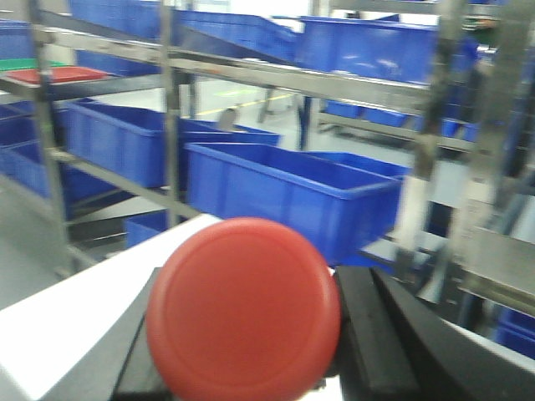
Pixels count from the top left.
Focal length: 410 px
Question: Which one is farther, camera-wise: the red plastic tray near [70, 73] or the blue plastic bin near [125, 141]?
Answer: the red plastic tray

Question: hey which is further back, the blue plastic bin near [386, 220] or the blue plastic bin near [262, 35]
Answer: the blue plastic bin near [262, 35]

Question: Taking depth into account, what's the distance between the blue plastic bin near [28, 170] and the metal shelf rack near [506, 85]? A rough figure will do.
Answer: 1789 mm

